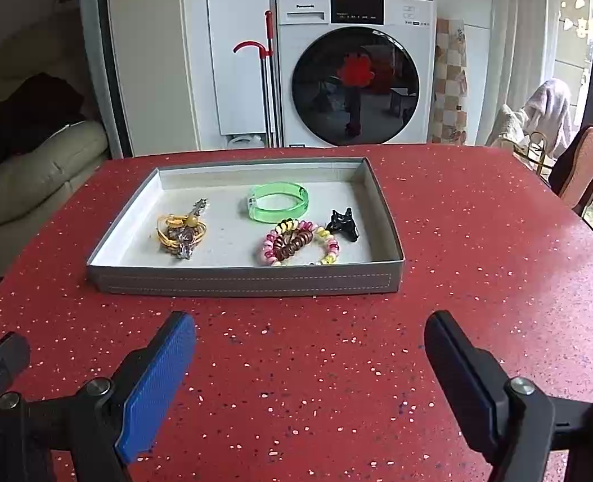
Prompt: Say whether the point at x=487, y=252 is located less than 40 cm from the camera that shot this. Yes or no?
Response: Yes

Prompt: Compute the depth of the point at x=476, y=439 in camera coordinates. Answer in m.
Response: Roughly 0.065 m

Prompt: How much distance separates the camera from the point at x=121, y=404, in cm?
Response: Roughly 6.8 cm

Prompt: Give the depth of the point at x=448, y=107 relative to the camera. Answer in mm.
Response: Roughly 1283 mm

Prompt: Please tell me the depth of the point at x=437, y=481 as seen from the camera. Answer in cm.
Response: Roughly 16.1 cm

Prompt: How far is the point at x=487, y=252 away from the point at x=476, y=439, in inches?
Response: Roughly 12.2 in

